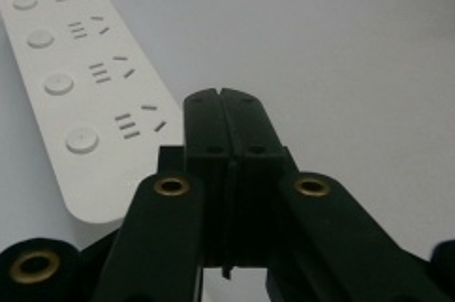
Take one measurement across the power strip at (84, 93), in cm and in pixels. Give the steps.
True span ≈ 6.6 cm
Edge pixels: (35, 110), (152, 70)
Apparent span = sqrt((152 - 35)^2 + (110 - 70)^2) = 124 px
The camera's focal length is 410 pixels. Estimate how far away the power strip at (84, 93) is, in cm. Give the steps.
Distance from the camera = focal length * true span / apparent span = 410 * 6.6 / 124 = 21.8 cm
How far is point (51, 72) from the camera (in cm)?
22.5
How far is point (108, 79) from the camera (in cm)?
22.2
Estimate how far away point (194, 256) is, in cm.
6.0
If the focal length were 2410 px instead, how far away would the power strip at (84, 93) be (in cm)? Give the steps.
Distance from the camera = focal length * true span / apparent span = 2410 * 6.6 / 124 = 128.3 cm
